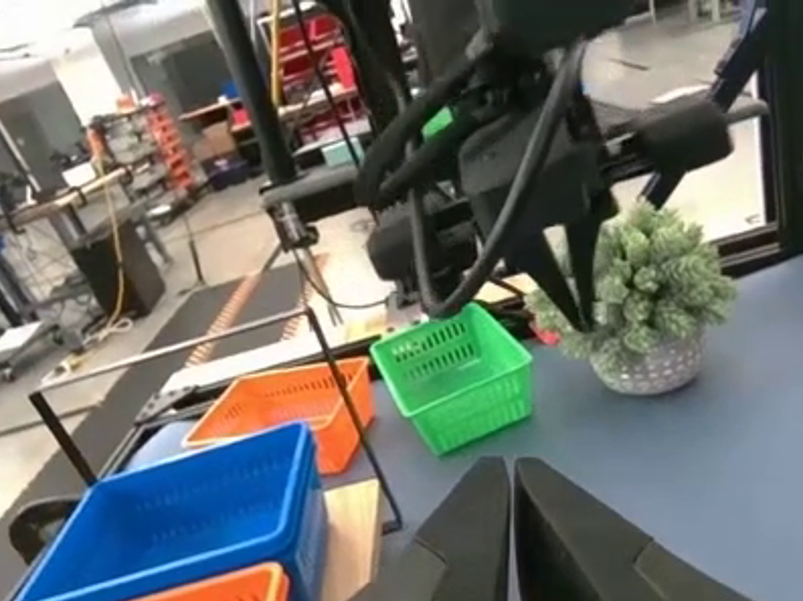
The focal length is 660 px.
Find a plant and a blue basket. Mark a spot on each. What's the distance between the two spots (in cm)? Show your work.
Plant: pixel (662, 286), depth ≈ 46.7 cm
Blue basket: pixel (217, 512), depth ≈ 43.1 cm
Difference in the image plane ≈ 34.2 cm
Depth difference = 46.7 - 43.1 = 3.6 cm
Distance = √(difference in the image plane² + depth difference²) = √(34.2² + 3.6²) = 34.4 cm
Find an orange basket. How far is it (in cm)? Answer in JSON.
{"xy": [286, 395], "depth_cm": 66.2}
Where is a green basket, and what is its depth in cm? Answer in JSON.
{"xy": [452, 363], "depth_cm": 65.3}
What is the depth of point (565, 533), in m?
0.076
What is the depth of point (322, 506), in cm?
43.0
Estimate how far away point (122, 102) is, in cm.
447.4
